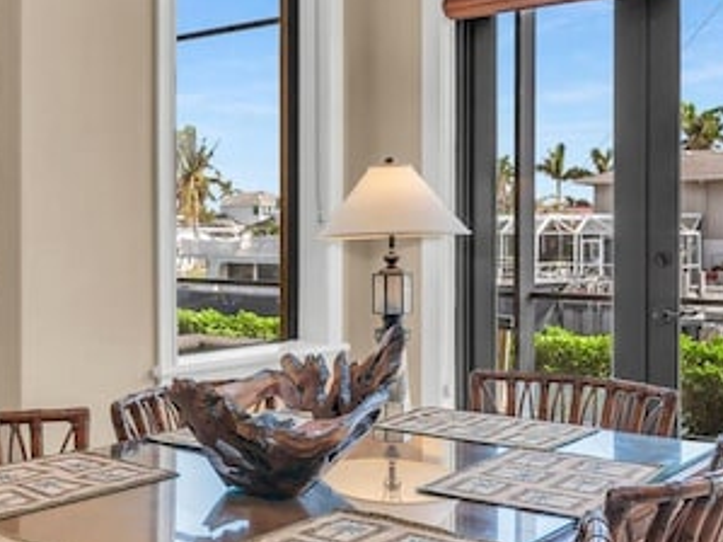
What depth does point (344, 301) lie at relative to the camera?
422cm

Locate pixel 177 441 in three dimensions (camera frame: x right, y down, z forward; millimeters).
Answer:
(-425, 393, 2332)

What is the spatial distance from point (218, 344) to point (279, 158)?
2.70ft

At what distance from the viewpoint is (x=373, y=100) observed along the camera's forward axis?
14.1ft

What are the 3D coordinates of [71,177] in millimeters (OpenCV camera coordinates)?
(-873, -280, 2993)

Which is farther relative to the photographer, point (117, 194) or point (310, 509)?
point (117, 194)

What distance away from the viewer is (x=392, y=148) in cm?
426

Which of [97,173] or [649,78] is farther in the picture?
[649,78]

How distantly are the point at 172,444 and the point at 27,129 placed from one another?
1.11 m

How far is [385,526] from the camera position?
1656 mm

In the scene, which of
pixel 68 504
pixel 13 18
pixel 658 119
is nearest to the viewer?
pixel 68 504

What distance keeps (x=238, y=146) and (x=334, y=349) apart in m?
0.90

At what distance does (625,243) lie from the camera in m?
3.82

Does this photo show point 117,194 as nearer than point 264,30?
Yes

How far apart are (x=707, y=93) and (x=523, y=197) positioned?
2.51ft

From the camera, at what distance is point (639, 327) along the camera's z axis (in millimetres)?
3795

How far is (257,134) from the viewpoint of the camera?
4.08 meters

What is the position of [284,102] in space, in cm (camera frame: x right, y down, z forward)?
(-32, -69, 417)

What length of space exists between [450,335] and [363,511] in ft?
8.01

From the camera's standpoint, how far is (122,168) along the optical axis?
3160 mm

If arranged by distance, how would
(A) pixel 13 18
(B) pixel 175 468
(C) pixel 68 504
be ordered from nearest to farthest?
(C) pixel 68 504
(B) pixel 175 468
(A) pixel 13 18

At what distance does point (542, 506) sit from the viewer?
1.82m

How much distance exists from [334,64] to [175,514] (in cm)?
269
